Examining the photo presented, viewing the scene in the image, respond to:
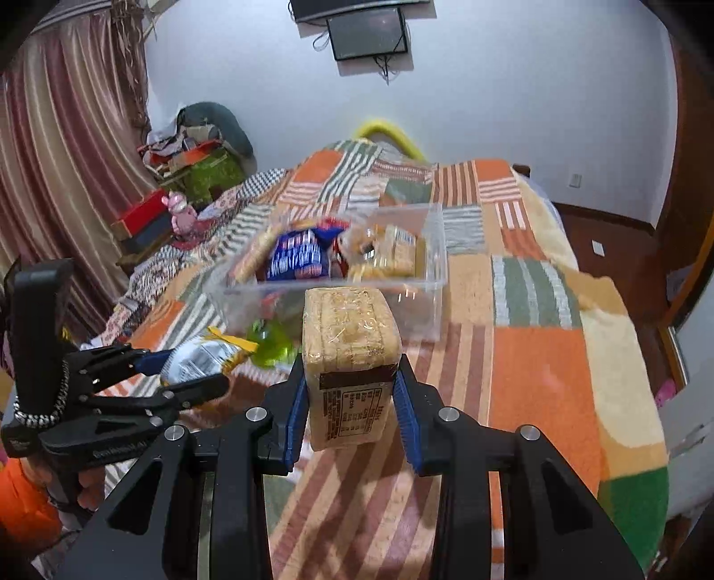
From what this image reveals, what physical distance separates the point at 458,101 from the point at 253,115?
1262 mm

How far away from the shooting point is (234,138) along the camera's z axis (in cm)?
147.7

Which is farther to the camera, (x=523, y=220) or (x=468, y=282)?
(x=523, y=220)

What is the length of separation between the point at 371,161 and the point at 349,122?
85.3 cm

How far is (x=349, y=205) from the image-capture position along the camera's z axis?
0.609 m

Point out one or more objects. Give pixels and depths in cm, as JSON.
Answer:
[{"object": "green jelly cup", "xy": [272, 344], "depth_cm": 26.1}, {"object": "tan wrapped biscuit block", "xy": [350, 339], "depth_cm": 9.6}, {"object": "pink toy", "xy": [181, 214], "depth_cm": 99.6}, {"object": "patchwork blanket", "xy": [545, 366], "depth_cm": 19.0}]

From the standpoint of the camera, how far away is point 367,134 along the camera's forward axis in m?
1.403

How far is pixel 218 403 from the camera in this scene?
242mm

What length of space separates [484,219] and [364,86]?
4.106 ft

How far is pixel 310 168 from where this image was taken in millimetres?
782

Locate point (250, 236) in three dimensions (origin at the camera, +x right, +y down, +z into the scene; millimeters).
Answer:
(-249, -152, 658)

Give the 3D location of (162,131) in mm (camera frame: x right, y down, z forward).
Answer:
(-1280, -1127, 1310)

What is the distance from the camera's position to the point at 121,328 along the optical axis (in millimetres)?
691

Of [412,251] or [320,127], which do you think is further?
[320,127]

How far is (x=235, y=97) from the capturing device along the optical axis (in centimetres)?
135.5

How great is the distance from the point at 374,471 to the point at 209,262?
540 mm

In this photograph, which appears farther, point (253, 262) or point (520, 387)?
point (253, 262)

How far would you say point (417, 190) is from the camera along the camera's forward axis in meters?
0.619
